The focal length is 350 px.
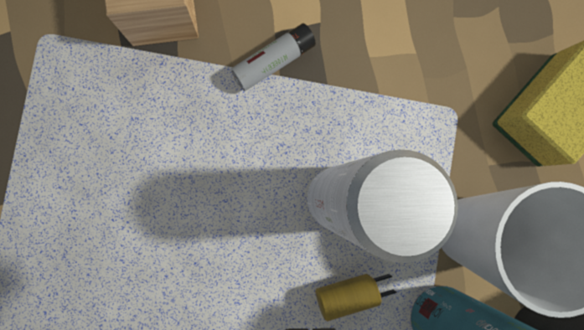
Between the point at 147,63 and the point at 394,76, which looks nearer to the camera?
the point at 147,63

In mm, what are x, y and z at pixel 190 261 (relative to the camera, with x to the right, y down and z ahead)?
(-83, 79, 279)

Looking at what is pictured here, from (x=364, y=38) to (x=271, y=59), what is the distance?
3.45 inches

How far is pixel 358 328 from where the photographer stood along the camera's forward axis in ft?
0.949

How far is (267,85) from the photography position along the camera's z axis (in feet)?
0.969

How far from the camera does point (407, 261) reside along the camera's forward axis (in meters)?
0.164

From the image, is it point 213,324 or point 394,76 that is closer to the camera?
point 213,324

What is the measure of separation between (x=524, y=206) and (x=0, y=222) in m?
0.406

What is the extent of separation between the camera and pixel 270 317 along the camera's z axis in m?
0.282

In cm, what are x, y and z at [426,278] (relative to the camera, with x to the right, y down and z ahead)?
(11.2, 9.6, 29.8)

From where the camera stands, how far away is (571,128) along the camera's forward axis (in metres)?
0.280

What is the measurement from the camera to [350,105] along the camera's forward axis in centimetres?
30.1

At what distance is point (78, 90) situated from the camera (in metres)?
0.279

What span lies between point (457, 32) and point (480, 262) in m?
0.199

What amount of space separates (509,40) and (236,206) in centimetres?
27.9

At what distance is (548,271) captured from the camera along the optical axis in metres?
0.252
